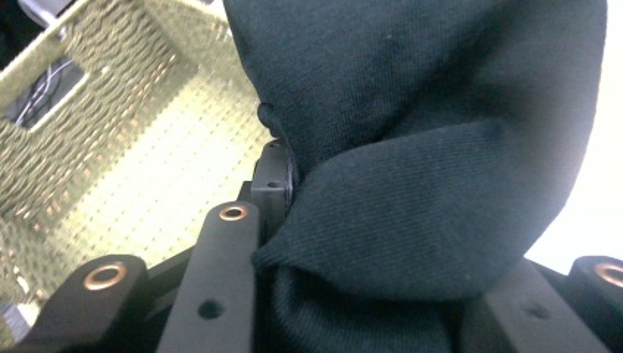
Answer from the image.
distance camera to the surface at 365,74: 3.4in
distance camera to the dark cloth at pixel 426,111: 3.1in
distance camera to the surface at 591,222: 9.4in
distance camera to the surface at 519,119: 2.7in
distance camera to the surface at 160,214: 12.5in
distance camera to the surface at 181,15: 11.0in
